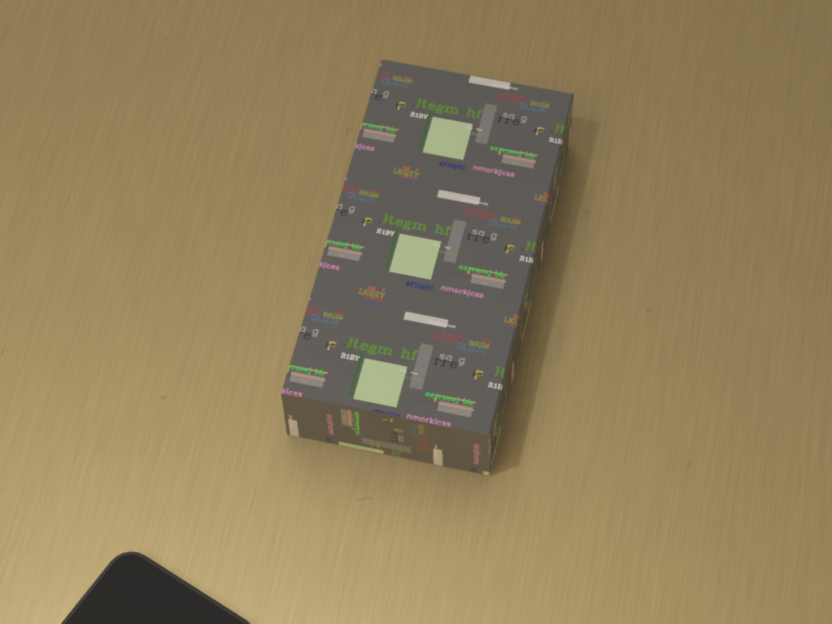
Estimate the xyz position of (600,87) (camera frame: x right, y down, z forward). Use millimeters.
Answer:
(86, -105, 1038)

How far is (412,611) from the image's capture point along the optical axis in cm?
90.7

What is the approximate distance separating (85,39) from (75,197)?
0.090 metres

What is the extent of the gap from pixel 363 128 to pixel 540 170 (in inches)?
3.18

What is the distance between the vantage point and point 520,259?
94.5cm

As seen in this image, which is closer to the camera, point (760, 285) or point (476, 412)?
point (476, 412)

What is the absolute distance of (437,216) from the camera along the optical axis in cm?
95.7

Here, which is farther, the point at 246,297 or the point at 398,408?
the point at 246,297

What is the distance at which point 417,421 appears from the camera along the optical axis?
0.909 meters

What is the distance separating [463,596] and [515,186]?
18.1 centimetres

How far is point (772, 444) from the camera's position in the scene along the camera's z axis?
94.3 cm

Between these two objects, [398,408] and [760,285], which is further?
[760,285]

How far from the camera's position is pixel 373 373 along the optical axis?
91.8 cm

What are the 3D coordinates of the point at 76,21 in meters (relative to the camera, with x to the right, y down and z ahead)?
(-0.162, -0.139, 1.062)

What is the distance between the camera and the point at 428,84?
3.256ft

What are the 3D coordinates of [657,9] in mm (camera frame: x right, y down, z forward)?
(115, -145, 1061)

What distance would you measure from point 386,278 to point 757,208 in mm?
181

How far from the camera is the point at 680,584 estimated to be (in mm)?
911

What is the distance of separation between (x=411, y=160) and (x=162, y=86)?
0.467ft

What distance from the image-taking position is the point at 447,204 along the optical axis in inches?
37.80
